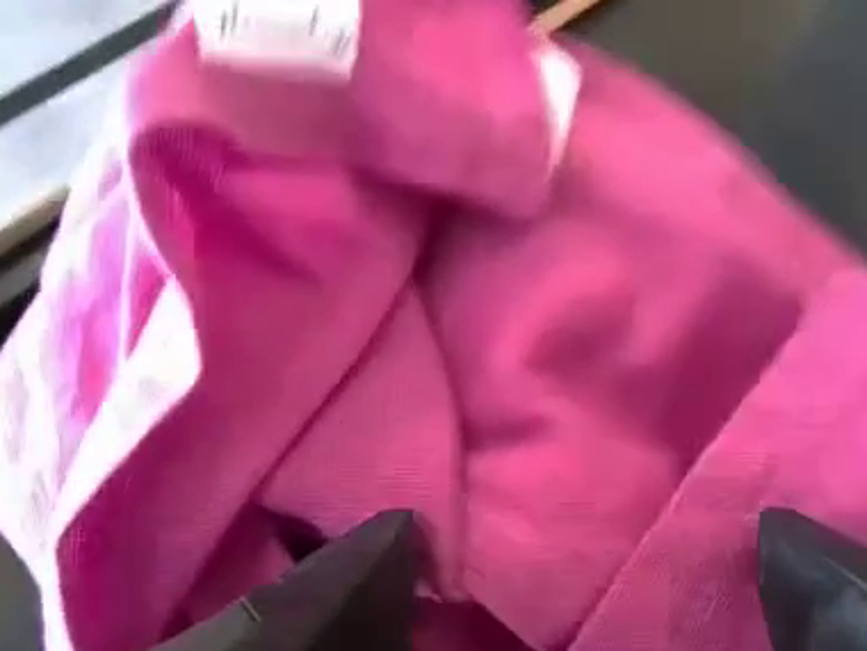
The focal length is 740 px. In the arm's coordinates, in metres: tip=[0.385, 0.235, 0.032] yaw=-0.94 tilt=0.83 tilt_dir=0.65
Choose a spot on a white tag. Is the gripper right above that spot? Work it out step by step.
White tag: at (297, 35)
Where the gripper would land: (596, 546)
Error right in the picture ≈ -0.040 m
Error up in the picture ≈ 0.057 m
Picture right, in the arm's axes = (cos(yaw), sin(yaw)) = (cos(-0.94), sin(-0.94)) = (0.590, -0.808)
Picture up, in the arm's axes = (-sin(yaw), cos(yaw)) = (0.808, 0.590)
Move = error right × picture right + error up × picture up = -0.040 × (0.590, -0.808) + 0.057 × (0.808, 0.590) = (0.022, 0.066) m
New position = tip + move = (0.385, 0.235) + (0.022, 0.066) = (0.407, 0.301) m
Length of the move = √(0.022² + 0.066²) = 0.070 m
Lined up (within 0.02 m)? 0.070 ≥ 0.02, so no
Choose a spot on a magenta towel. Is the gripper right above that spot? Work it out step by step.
Magenta towel: at (443, 293)
Where the gripper would land: (596, 546)
Error right in the picture ≈ -0.023 m
Error up in the picture ≈ 0.039 m
Picture right, in the arm's axes = (cos(yaw), sin(yaw)) = (cos(-0.94), sin(-0.94)) = (0.590, -0.808)
Picture up, in the arm's axes = (-sin(yaw), cos(yaw)) = (0.808, 0.590)
Move = error right × picture right + error up × picture up = -0.023 × (0.590, -0.808) + 0.039 × (0.808, 0.590) = (0.018, 0.042) m
New position = tip + move = (0.385, 0.235) + (0.018, 0.042) = (0.403, 0.277) m
Length of the move = √(0.018² + 0.042²) = 0.046 m
Lined up (within 0.02 m)? 0.046 ≥ 0.02, so no
